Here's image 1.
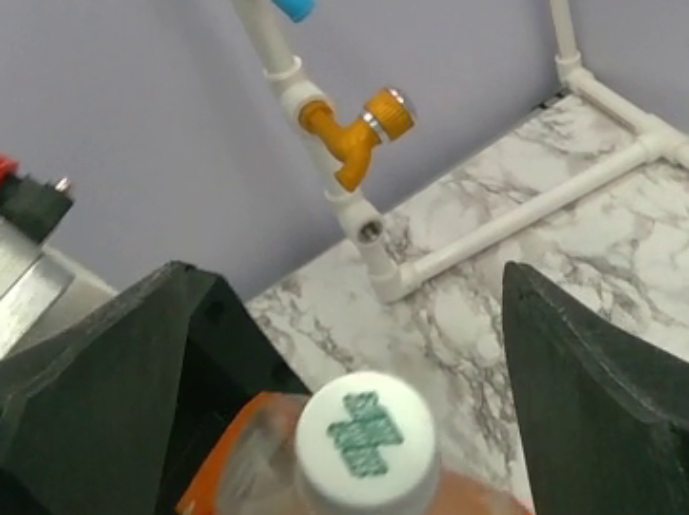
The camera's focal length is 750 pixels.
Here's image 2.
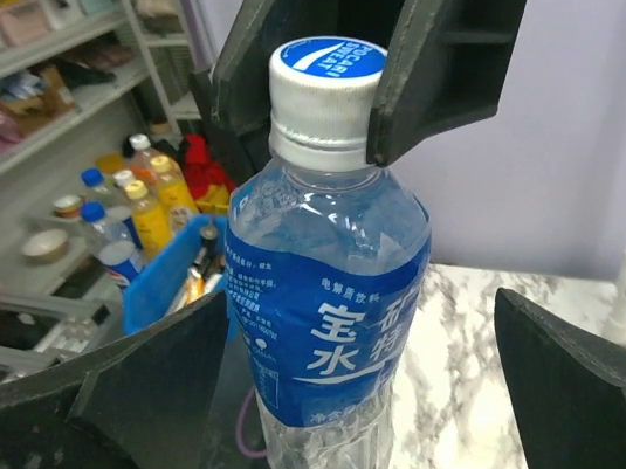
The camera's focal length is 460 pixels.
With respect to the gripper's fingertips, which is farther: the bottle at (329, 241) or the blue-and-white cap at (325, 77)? The blue-and-white cap
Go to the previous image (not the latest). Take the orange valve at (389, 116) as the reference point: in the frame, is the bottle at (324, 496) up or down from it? Down
